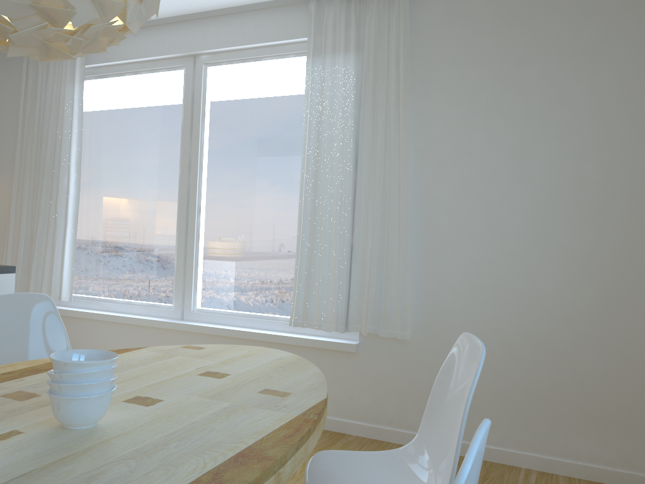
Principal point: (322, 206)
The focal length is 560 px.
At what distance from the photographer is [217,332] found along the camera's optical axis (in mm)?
3716

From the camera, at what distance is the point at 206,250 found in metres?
3.96

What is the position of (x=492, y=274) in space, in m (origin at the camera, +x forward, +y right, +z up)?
(3.07, 0.93, -0.37)

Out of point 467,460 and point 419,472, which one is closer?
point 467,460

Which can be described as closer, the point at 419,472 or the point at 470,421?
the point at 419,472

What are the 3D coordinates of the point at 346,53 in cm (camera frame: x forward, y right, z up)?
(344, 15, 95)

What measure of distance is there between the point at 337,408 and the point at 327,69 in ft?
6.82

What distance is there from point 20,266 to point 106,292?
771 mm

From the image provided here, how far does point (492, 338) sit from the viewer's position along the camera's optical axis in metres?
3.04

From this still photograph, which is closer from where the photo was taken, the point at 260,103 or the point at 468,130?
the point at 468,130

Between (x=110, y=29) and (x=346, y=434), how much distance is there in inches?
108

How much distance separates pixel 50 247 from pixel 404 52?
10.0 ft

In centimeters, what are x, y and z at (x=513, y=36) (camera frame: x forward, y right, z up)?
(310, 106, 95)

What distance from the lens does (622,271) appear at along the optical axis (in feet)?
9.22

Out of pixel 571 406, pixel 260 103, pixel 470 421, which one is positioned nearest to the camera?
pixel 571 406

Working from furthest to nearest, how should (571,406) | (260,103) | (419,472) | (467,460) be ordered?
(260,103)
(571,406)
(419,472)
(467,460)

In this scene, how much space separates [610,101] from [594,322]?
1139mm

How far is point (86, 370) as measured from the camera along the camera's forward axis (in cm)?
125

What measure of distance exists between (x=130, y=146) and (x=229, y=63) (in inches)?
41.3

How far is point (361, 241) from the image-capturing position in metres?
3.31

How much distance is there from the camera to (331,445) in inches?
124

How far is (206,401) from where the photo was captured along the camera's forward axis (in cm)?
151

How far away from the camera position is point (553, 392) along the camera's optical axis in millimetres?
2905
